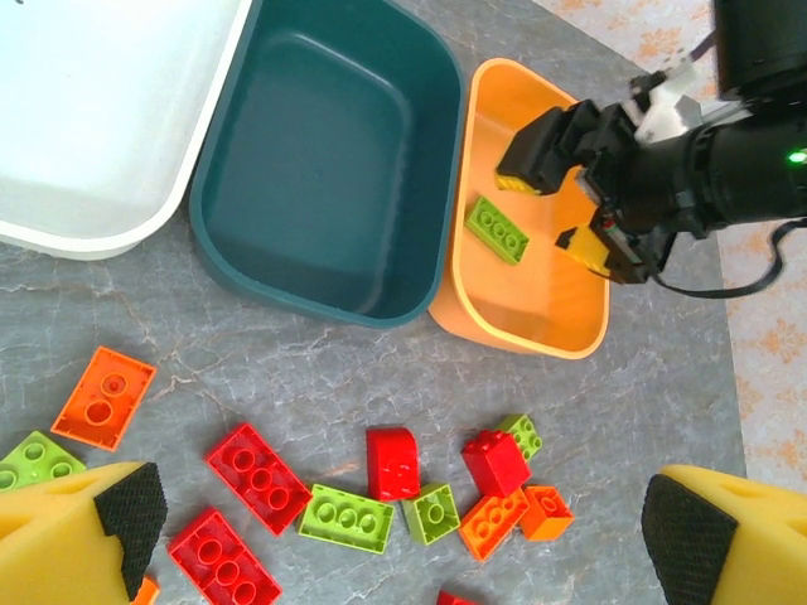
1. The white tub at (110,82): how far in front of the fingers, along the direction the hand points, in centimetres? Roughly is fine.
27
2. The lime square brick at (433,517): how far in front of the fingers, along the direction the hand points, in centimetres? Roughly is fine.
18
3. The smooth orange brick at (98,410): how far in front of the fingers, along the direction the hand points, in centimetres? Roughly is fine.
14
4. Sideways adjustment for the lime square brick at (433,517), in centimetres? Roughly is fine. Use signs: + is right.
+2
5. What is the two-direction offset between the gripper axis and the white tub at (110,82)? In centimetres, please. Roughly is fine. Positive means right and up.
[-19, +6]
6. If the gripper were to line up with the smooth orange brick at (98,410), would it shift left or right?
left
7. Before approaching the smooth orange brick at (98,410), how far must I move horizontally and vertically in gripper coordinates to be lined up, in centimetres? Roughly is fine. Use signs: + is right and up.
[-16, -9]
